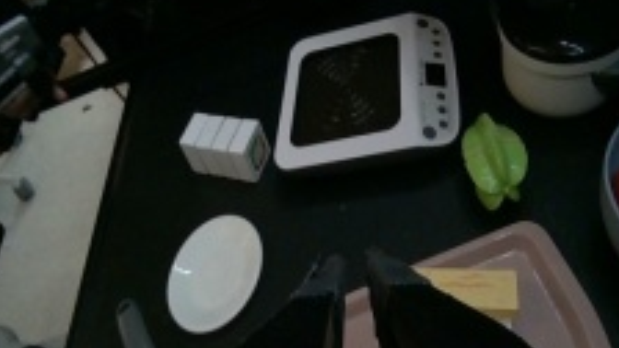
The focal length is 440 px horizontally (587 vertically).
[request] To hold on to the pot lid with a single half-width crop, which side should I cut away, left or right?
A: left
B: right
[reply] A
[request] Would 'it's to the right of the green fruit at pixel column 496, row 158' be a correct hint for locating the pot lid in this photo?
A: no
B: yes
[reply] B
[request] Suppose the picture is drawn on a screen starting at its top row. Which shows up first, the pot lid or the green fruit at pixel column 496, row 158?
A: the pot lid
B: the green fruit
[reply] A
